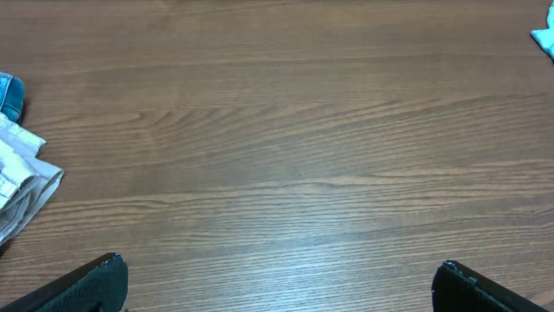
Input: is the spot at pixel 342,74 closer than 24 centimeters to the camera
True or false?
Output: false
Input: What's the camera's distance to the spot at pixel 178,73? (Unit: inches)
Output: The spot at pixel 178,73 sits about 18.7 inches away.
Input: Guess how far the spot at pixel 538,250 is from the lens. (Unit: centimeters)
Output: Close to 37.4 centimeters.
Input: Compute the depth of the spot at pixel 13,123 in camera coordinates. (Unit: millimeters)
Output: Close to 373 millimeters.
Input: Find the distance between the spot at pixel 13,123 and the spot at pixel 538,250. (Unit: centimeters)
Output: Roughly 63.0 centimeters.
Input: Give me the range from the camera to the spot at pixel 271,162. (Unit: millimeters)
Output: I'd estimate 408 millimeters.
